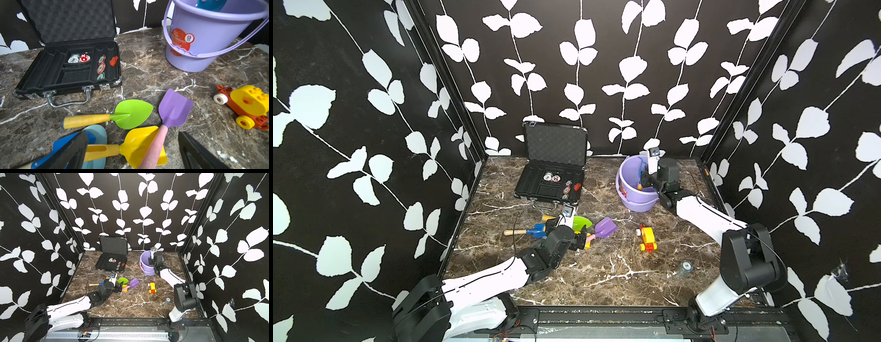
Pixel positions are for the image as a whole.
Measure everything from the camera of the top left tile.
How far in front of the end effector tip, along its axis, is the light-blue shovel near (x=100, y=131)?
Approx. 8.4 cm

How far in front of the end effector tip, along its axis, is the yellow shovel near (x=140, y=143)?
Approx. 7.1 cm

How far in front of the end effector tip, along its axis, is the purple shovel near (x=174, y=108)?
Approx. 13.7 cm

